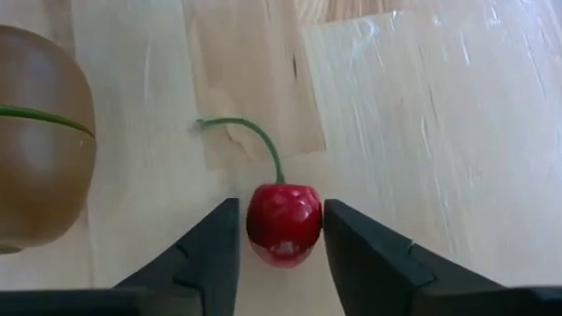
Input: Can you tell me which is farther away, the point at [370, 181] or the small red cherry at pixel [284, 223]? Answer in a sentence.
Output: That would be the point at [370, 181].
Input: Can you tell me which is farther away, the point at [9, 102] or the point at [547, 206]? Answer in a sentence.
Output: That would be the point at [547, 206].
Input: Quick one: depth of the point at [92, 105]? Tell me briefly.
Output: Close to 0.118 metres.
